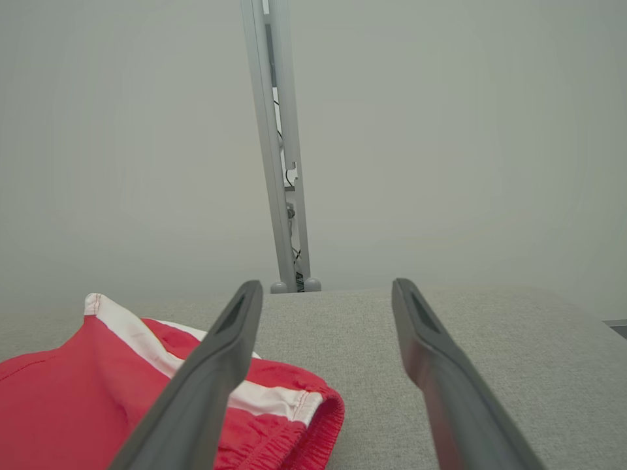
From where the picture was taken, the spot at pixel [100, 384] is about 0.26 m away.
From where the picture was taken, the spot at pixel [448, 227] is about 0.70 m away.
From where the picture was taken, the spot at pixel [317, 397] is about 0.18 m away.
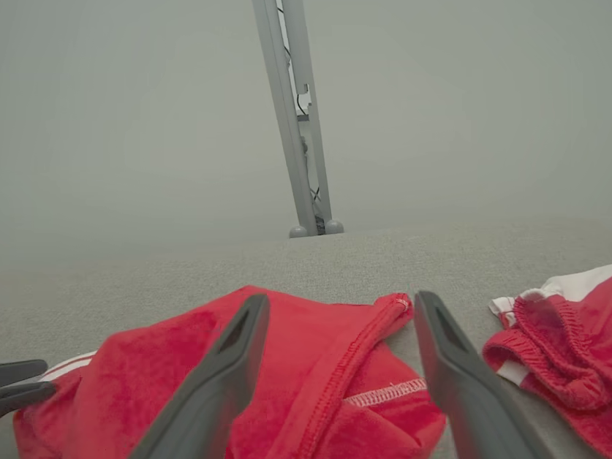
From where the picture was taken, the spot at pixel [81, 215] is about 0.78 m away.
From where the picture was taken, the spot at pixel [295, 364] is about 0.18 m away.
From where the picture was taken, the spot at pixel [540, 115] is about 0.64 m away.
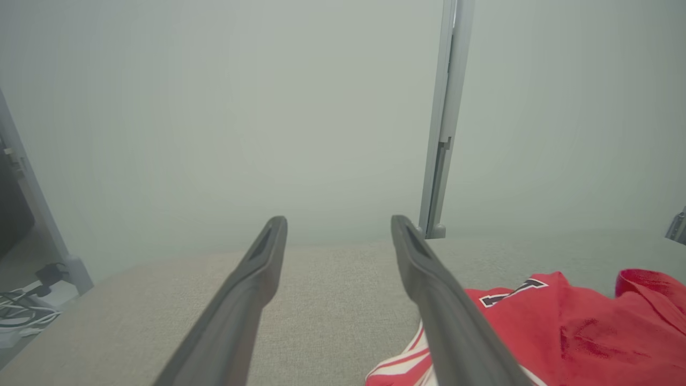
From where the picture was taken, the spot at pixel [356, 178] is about 0.71 m away.
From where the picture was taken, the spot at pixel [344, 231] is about 0.77 m away.
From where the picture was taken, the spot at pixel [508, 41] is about 0.62 m away.
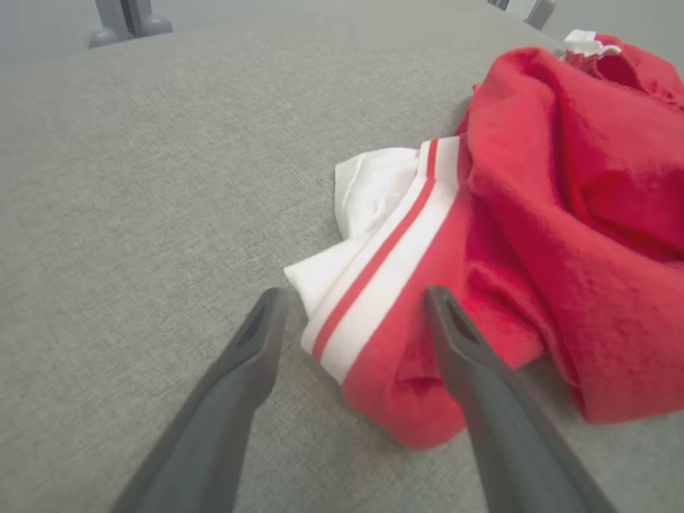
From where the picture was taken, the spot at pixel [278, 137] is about 0.21 m away.
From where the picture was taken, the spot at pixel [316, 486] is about 0.11 m away.
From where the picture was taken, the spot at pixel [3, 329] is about 0.12 m away.
